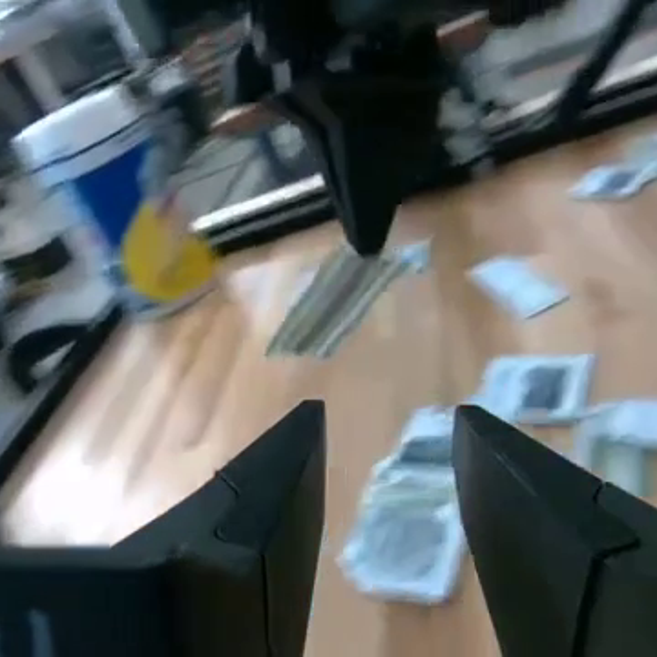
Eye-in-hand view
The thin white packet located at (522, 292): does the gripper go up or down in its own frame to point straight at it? down
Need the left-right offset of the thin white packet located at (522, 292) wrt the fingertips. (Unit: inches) right: 4.5 inches
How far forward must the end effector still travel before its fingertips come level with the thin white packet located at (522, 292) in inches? 12.3 inches
